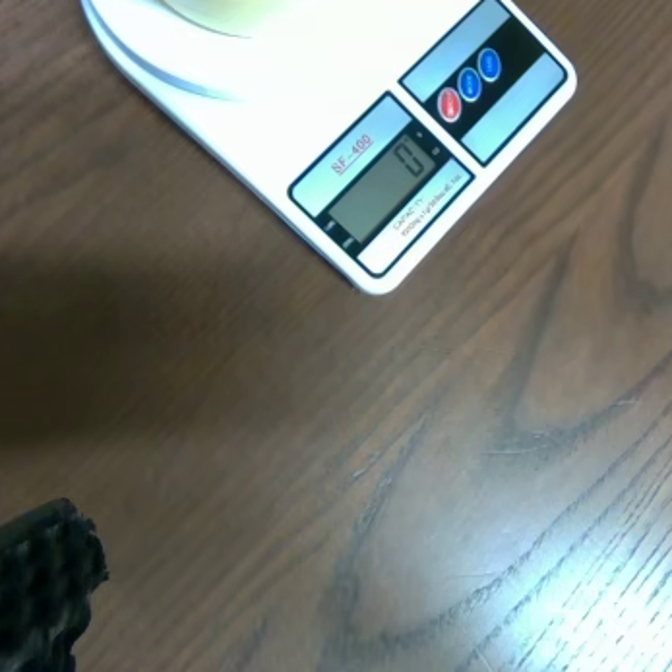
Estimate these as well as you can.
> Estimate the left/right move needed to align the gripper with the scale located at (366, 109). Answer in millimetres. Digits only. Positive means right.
-12
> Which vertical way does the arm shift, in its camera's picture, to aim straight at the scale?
up
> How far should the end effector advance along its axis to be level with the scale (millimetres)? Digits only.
218
